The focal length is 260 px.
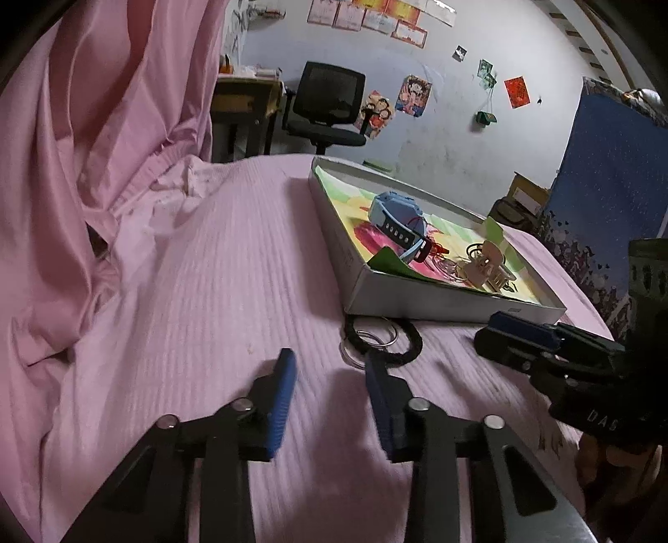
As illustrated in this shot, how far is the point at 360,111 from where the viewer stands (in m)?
1.482

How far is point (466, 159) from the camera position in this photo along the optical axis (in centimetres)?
195.4

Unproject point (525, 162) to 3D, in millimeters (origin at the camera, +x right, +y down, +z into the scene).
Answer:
(2153, -1425, 1948)

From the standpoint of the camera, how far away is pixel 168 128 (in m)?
0.471

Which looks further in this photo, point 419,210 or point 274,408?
point 419,210

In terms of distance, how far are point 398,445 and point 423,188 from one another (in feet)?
8.100

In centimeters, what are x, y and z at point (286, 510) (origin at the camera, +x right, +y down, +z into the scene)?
(-1.5, 7.7, 6.5)

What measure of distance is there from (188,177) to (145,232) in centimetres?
21.4

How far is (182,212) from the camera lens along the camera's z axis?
36.8 cm

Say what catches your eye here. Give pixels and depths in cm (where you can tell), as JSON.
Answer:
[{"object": "pink curtain", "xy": [84, 125]}, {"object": "desk", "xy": [244, 105], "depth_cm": 66.7}, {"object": "blue panel", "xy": [606, 176]}, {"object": "shallow grey box", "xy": [439, 299], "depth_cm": 15.4}, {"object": "blue watch", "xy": [395, 219], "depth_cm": 21.7}]

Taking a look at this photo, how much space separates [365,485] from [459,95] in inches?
99.58

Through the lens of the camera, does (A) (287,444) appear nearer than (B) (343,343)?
Yes

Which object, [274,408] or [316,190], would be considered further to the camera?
[316,190]

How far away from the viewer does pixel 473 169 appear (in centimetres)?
202.5

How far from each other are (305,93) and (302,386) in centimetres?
182.9

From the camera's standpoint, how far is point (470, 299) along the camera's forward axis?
6.28 inches

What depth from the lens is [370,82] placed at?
146.6 cm

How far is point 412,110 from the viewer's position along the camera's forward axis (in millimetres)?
1638
